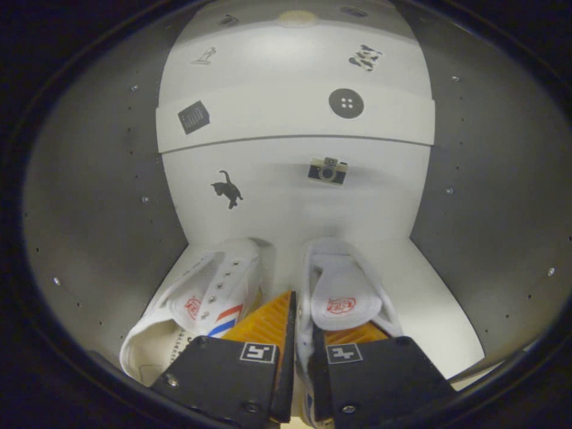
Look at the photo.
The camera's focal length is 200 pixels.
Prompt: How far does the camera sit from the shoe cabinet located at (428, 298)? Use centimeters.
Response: Close to 14.9 cm.

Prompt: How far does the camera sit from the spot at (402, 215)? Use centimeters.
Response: Close to 23.6 cm.

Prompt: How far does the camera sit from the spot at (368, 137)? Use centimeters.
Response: Close to 18.8 cm.

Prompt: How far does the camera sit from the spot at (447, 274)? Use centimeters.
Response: Close to 15.6 cm.

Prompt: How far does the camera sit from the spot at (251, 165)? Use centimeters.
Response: Close to 21.2 cm.

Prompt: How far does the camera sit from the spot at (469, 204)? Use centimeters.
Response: Close to 12.7 cm.

